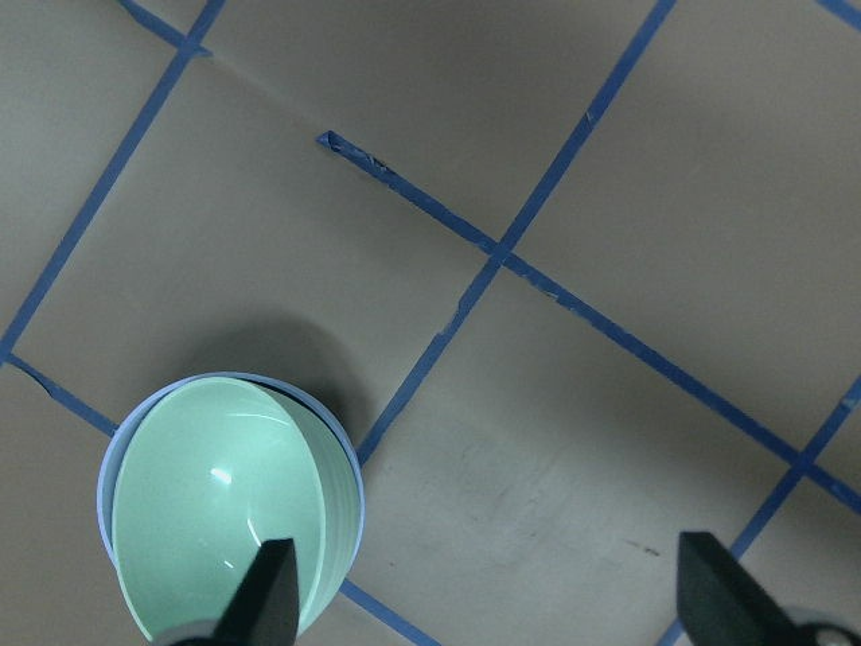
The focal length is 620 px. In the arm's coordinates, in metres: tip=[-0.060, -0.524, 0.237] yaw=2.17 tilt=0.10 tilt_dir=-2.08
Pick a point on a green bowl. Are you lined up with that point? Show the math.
Green bowl: pixel (225, 471)
Spot straight below the gripper: (473, 404)
Error right in the picture ≈ -0.163 m
Error up in the picture ≈ -0.041 m
Picture right, in the arm's axes = (cos(yaw), sin(yaw)) = (cos(2.17), sin(2.17)) = (-0.564, 0.826)
Picture up, in the arm's axes = (-sin(yaw), cos(yaw)) = (-0.826, -0.564)
Move = error right × picture right + error up × picture up = -0.163 × (-0.564, 0.826) + (-0.041) × (-0.826, -0.564) = (0.126, -0.112) m
New position = tip + move = (-0.060, -0.524) + (0.126, -0.112) = (0.066, -0.636) m
Distance to move = √(0.126² + (-0.112)²) = 0.169 m
Lined up (within 0.02 m)? 0.169 ≥ 0.02, so no
